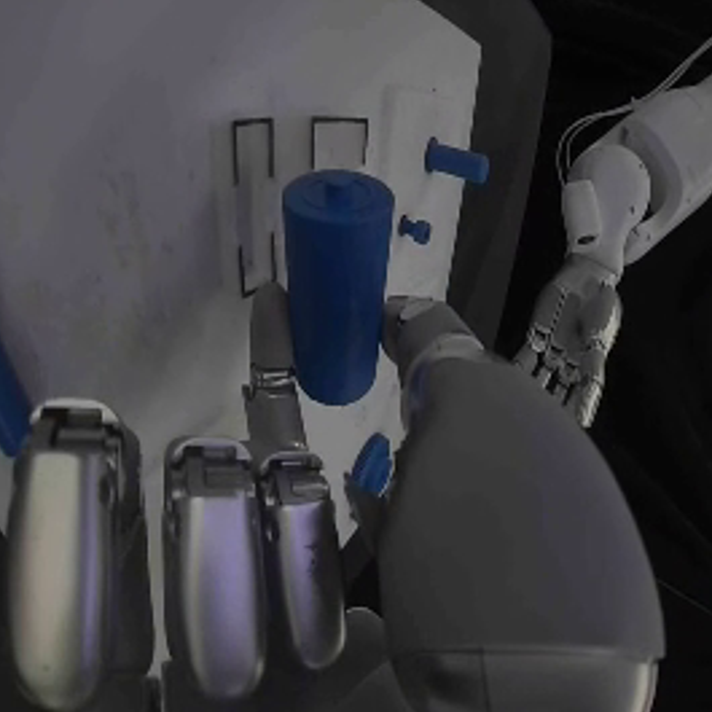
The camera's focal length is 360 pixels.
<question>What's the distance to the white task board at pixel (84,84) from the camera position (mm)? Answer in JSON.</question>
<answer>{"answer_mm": 80}</answer>
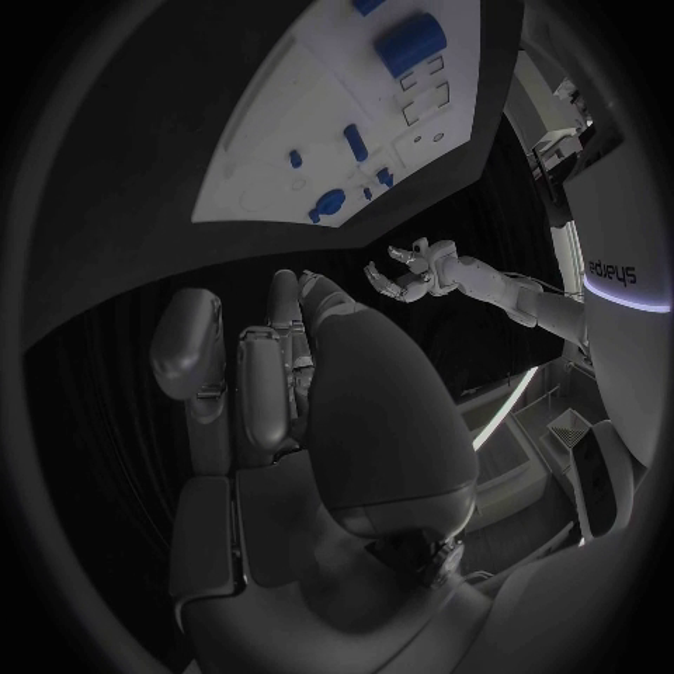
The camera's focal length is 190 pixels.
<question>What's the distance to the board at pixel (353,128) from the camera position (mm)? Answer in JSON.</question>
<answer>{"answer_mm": 167}</answer>
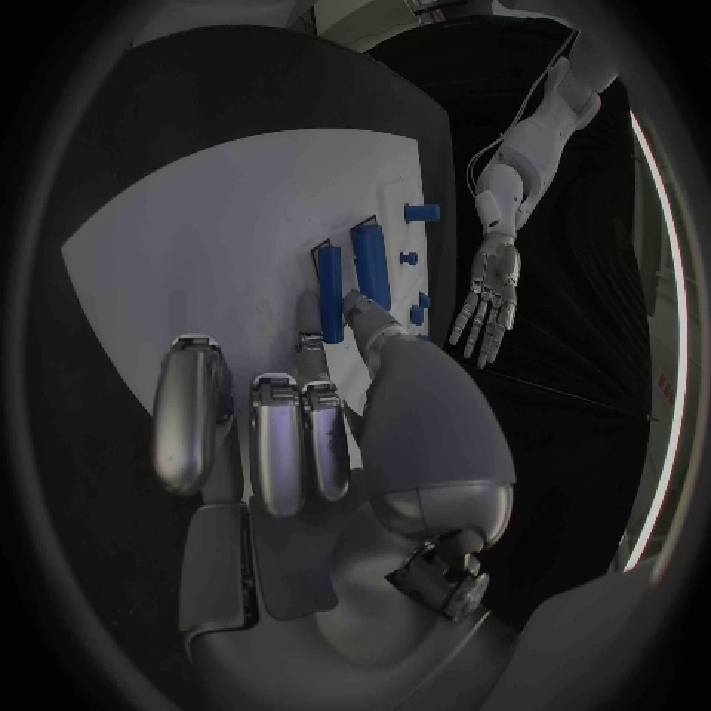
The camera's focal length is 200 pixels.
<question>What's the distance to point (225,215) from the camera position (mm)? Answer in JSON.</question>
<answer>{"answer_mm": 85}</answer>
